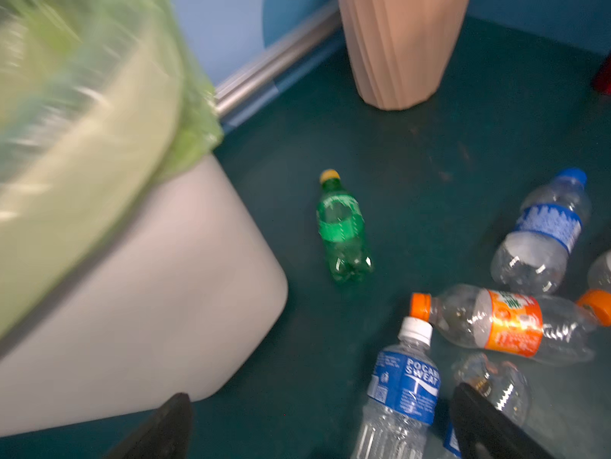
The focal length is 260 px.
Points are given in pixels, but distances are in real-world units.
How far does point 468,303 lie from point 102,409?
0.327 metres

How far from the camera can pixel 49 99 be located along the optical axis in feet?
0.276

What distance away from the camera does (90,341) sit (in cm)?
14.2

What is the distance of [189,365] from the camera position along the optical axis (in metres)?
0.226

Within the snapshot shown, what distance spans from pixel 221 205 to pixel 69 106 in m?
0.090

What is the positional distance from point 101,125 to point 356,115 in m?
0.482

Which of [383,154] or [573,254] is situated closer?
[573,254]

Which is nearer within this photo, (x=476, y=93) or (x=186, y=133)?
(x=186, y=133)

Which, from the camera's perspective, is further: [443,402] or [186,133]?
[443,402]

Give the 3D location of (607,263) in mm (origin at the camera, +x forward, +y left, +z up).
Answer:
(254, -320, -32)

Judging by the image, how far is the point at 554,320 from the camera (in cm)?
22.5

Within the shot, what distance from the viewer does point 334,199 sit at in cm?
34.3

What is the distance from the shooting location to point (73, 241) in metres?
0.088

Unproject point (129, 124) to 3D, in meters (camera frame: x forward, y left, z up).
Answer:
(0.089, 0.057, 0.031)

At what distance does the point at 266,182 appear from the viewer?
472 millimetres

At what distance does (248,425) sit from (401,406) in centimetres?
18.5

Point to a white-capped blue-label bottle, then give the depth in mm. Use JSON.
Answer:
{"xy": [403, 389], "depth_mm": 222}

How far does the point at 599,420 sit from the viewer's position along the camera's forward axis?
0.222 m
